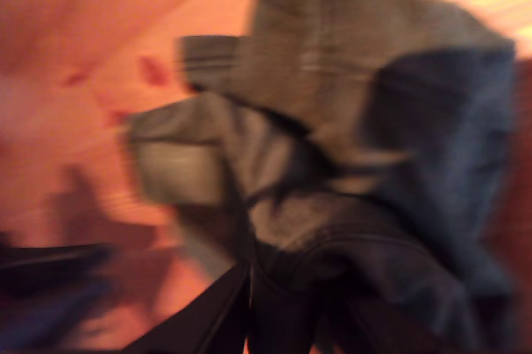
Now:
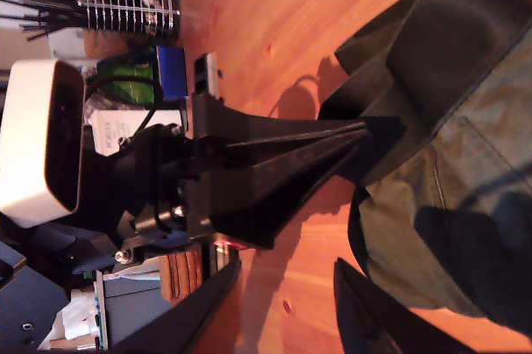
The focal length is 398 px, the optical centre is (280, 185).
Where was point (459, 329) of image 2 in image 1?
hidden
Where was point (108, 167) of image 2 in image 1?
moved
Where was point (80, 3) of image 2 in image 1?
out of view
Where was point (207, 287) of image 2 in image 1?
on the gripper
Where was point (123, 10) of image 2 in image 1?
out of view
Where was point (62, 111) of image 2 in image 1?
moved
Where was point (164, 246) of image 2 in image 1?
moved
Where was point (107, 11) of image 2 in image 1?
out of view
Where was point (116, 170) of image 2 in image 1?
moved
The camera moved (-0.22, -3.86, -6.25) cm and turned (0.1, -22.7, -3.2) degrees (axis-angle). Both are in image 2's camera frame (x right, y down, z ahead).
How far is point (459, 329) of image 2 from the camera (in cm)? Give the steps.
Same point in image 1: hidden, so can't triangulate
Depth by eye: about 22.2 cm
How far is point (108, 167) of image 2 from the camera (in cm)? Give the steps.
Same point in image 1: it moved, so can't triangulate
Depth by eye: about 21.8 cm
